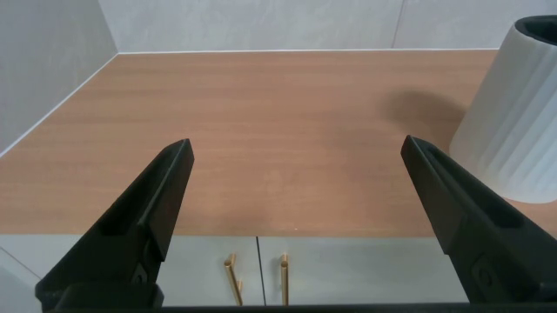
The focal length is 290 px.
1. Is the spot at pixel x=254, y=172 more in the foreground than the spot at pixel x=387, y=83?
yes
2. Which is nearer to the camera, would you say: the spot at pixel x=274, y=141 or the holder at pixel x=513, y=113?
the holder at pixel x=513, y=113
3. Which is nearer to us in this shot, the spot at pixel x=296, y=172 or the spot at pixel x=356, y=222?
the spot at pixel x=356, y=222
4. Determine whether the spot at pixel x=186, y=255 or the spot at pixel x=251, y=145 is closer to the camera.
the spot at pixel x=186, y=255
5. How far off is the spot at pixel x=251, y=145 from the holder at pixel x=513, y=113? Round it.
36 cm
